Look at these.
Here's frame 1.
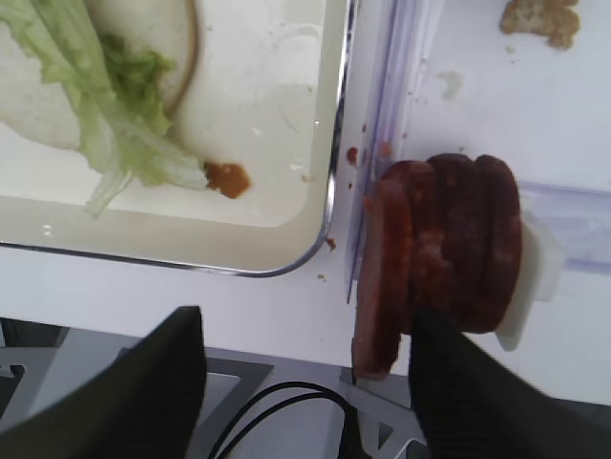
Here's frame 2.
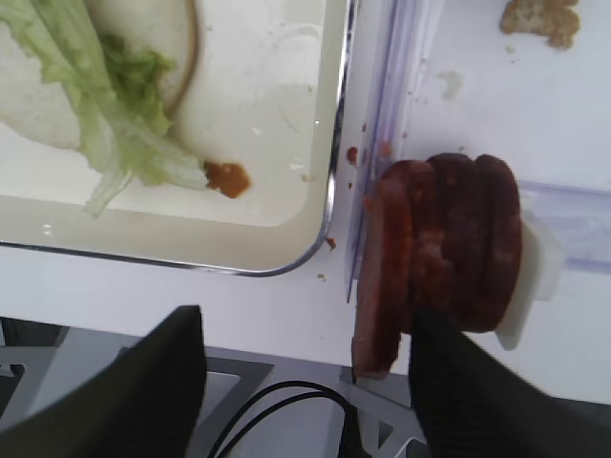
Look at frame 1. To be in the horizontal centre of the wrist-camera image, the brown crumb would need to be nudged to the left.
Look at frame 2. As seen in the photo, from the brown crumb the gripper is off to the left.
